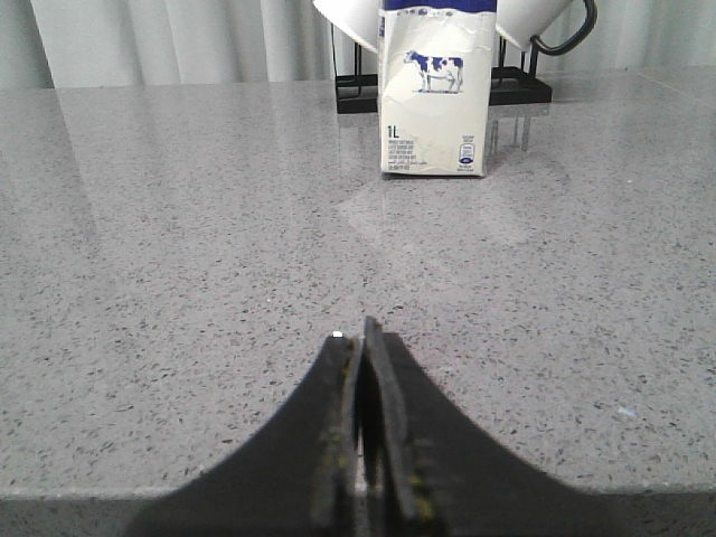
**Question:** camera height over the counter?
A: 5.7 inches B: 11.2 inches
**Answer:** A

